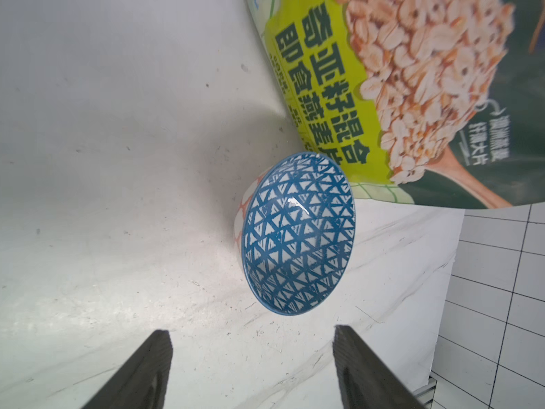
**Is the oat pouch located on the left relative to the gripper in this image? Return a boolean.**
false

**Give the depth of the oat pouch relative to the camera. Give it in inches. Just the number.**
5.6

**Up-down offset from the TCP line to the oat pouch, per the wrist camera, in inches?**
up 3.3

